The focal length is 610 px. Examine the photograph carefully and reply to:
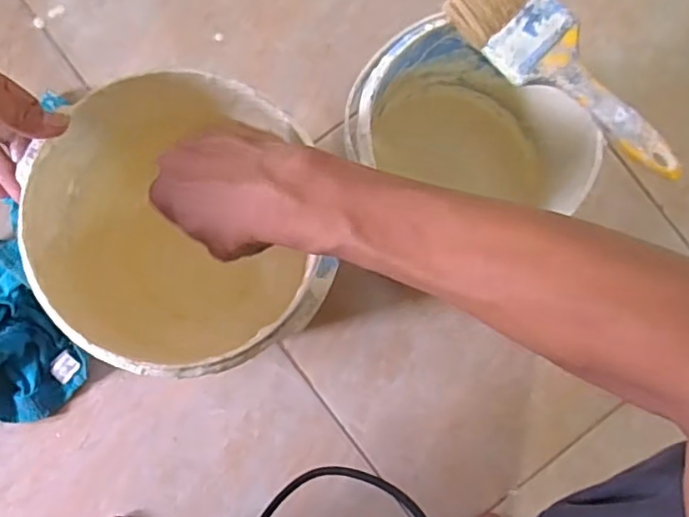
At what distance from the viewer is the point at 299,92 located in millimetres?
642

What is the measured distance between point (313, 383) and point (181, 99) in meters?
0.284

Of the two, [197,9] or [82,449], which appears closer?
[82,449]

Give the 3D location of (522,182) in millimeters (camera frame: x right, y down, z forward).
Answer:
(158, -66, 568)

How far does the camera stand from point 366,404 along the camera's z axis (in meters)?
0.577

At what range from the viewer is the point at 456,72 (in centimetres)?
54.5

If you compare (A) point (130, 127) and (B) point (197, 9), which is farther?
(B) point (197, 9)

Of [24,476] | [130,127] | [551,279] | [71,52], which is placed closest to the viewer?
[551,279]

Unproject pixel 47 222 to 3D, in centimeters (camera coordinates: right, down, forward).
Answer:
(-21.0, -2.5, 42.5)

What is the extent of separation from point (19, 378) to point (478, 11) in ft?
1.600

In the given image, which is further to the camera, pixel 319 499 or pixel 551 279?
pixel 319 499

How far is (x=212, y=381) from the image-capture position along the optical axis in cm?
56.6

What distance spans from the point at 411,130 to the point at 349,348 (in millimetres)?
223

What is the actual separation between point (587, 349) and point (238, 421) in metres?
0.378

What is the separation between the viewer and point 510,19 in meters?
0.448

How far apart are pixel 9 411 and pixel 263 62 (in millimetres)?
416

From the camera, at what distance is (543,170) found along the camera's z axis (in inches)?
21.69

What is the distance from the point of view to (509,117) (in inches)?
22.65

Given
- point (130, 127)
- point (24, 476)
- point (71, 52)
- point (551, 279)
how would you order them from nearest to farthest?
point (551, 279)
point (130, 127)
point (24, 476)
point (71, 52)

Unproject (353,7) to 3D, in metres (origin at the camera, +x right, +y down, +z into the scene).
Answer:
(0.007, -0.253, 0.652)

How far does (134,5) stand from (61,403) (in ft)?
1.302

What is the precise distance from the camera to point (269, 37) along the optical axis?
0.636 meters

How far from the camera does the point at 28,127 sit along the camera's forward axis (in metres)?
0.388
